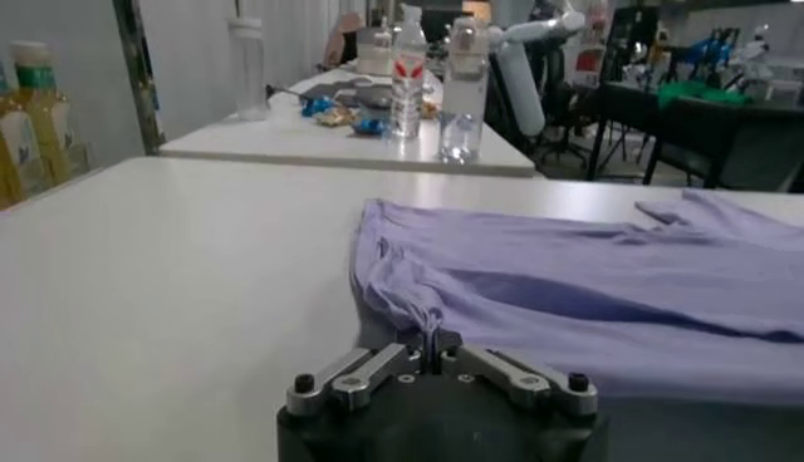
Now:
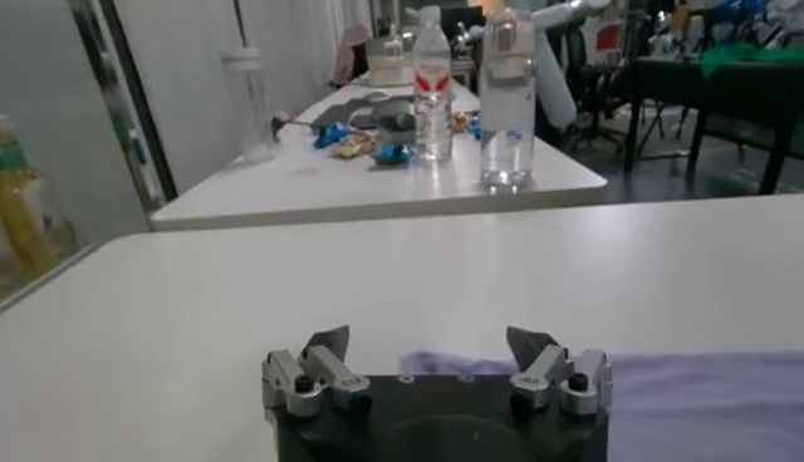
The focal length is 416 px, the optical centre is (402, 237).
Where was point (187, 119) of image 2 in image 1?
[175, 80]
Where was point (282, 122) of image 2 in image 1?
[274, 89]
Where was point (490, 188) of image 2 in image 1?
[443, 159]
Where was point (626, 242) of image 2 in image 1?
[531, 200]
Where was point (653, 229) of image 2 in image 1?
[554, 195]
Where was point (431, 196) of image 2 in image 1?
[396, 159]
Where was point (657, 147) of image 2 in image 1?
[618, 167]
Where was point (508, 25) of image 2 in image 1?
[469, 30]
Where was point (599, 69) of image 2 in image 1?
[574, 88]
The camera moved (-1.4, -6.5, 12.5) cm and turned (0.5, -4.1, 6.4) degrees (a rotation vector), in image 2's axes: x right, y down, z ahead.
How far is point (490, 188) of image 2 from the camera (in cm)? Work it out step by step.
Same point in image 1: (443, 159)
Lens distortion: small
Corrected for the turn = (443, 159) rotated by (-0.5, 4.1, -6.4) degrees = (464, 156)
Disparity in y = 156 - 188 = -32 px
Pixels from centre = 156 - 237 = -81 px
Depth = (focal length * move down - pixels from centre * move ahead) / disparity = (416 * (-6.5) - (-81) * 12.5) / (-32) = (-2704 - (-1012.5)) / (-32) = -1691.5 / (-32) = 52.9 cm
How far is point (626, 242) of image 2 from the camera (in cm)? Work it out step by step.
Same point in image 1: (531, 200)
Lens distortion: small
Corrected for the turn = (531, 200) rotated by (-0.5, 4.1, -6.4) degrees = (559, 187)
Disparity in x = 559 - 626 = -67 px
Pixels from centre = 559 - 402 = 157 px
Depth = (focal length * move right - pixels from centre * move ahead) / disparity = (416 * (-1.4) - 157 * 12.5) / (-67) = (-582.4 - 1962.5) / (-67) = -2544.9 / (-67) = 38.0 cm
